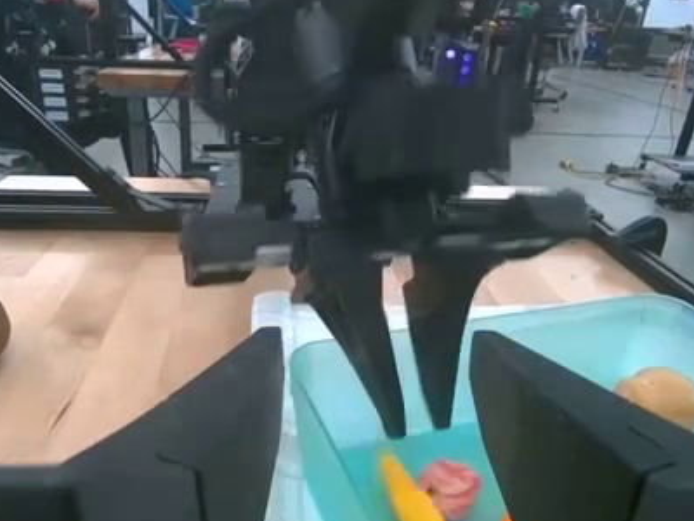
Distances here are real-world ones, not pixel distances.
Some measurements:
The segment joining the point at (455, 164) and the point at (635, 391) has a length of 20.3 centimeters.
The point at (635, 391) appears at a camera distance of 32.2 centimeters.
The distance between the lens and the point at (222, 346) is 39.8 centimeters.
The camera depth at the point at (498, 400) is 9.3 centimeters.
Of the point at (44, 341) and the point at (455, 164), the shallower in depth is the point at (455, 164).
The image puts the point at (606, 329) at a depth of 36.0 centimeters.
